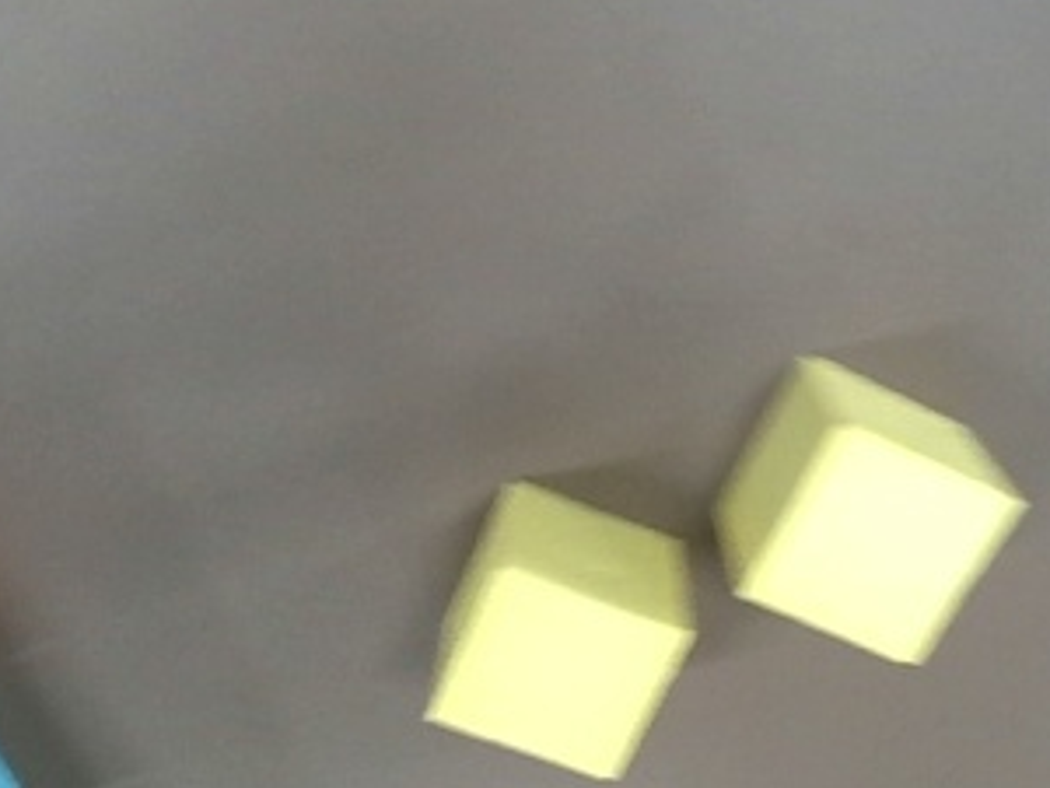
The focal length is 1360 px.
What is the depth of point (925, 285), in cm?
43.9
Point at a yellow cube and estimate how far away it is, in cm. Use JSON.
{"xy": [862, 506], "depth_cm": 39.9}
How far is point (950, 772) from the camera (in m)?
0.51
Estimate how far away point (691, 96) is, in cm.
41.8
